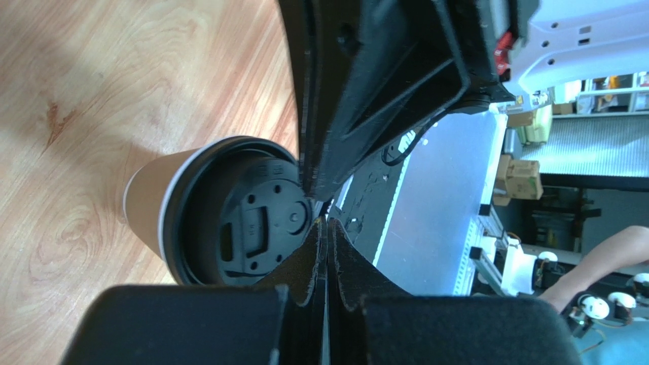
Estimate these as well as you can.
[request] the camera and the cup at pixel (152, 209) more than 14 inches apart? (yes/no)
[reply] No.
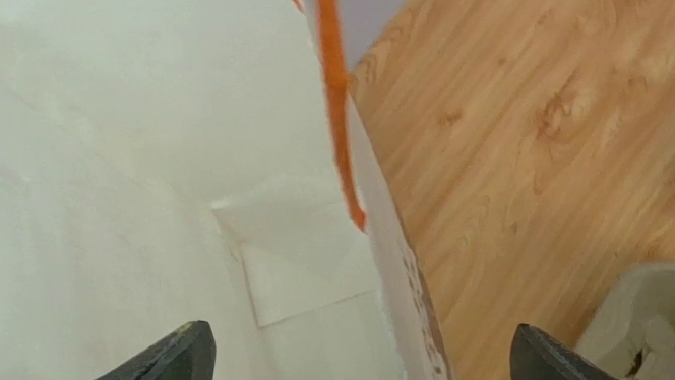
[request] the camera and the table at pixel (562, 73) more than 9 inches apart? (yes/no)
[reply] Yes.
